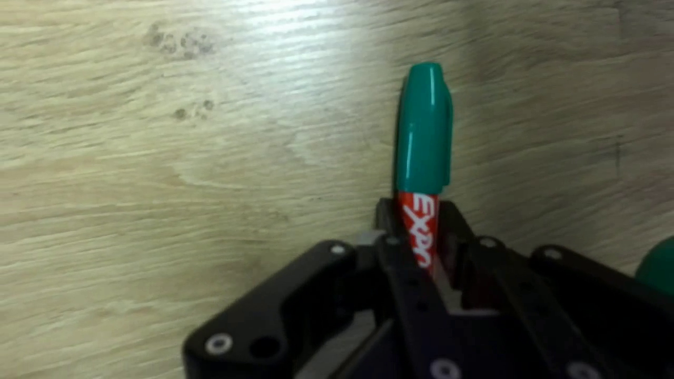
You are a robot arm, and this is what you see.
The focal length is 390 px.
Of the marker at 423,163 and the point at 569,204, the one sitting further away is the point at 569,204.
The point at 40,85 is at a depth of 153 millimeters.
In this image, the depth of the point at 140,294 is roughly 169 millimeters.
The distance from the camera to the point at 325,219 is 175 millimeters.
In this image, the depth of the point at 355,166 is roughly 174 millimeters.
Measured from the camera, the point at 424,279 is 100 millimeters away.
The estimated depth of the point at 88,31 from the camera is 152 millimeters.
